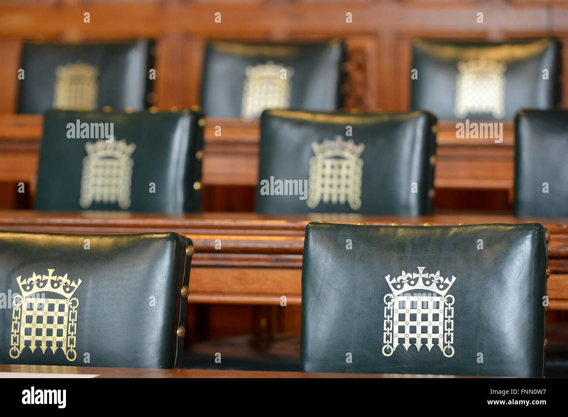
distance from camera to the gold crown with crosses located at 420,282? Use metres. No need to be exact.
About 1.89 metres.
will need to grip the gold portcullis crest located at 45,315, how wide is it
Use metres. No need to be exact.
About 0.12 metres.
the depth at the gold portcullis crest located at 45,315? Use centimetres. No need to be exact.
About 194 centimetres.
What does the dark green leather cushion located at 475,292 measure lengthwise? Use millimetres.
About 446 millimetres.
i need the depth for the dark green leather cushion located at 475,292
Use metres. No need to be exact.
About 1.86 metres.
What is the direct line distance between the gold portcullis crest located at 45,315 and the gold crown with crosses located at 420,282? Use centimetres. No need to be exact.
About 72 centimetres.
